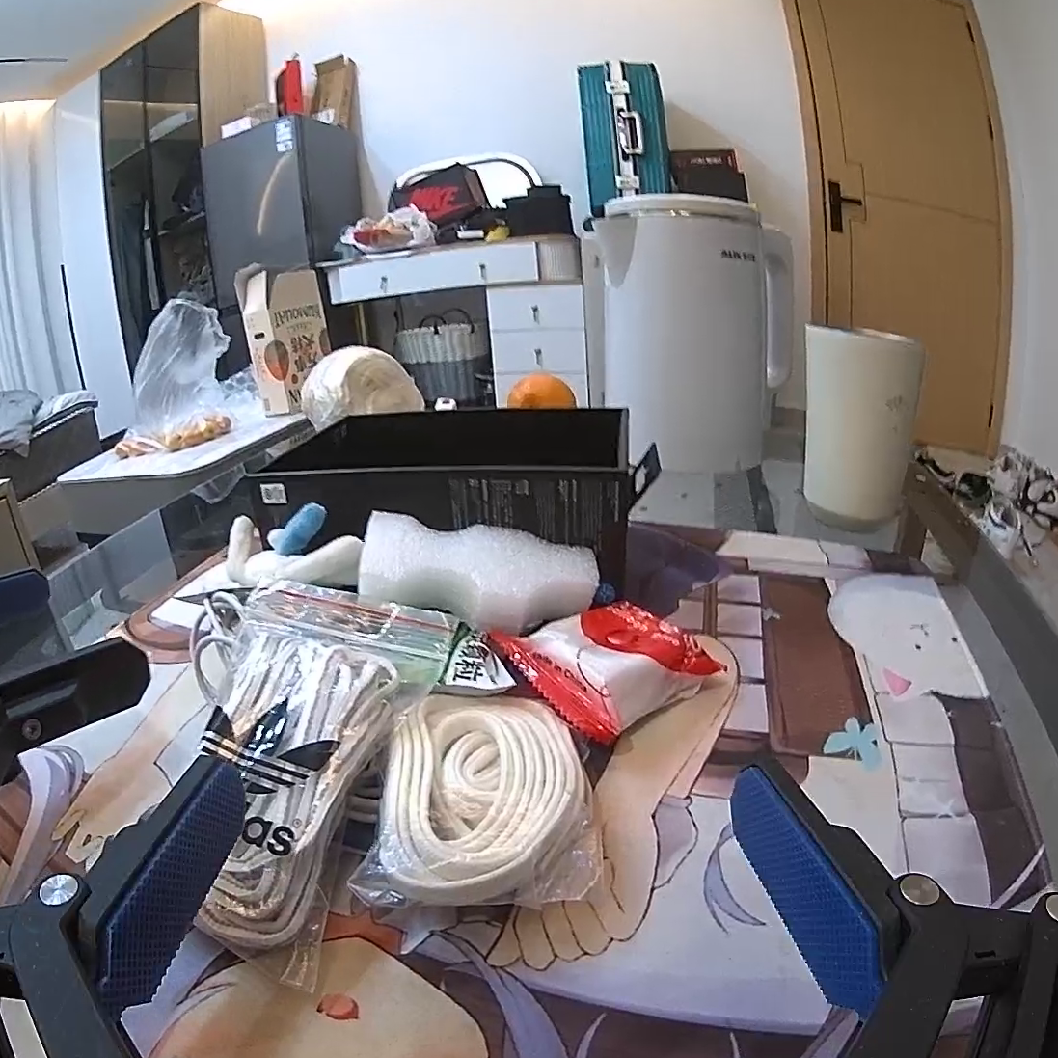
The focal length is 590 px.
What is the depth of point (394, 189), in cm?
205.0
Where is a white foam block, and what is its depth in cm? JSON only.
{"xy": [496, 578], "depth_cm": 22.0}
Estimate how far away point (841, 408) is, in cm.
30.5
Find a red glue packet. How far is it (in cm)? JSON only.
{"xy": [608, 664], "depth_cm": 19.4}
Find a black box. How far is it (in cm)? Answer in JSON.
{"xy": [549, 473], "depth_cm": 23.1}
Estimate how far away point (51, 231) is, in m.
2.168
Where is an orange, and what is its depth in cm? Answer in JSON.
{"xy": [538, 391], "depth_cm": 51.5}
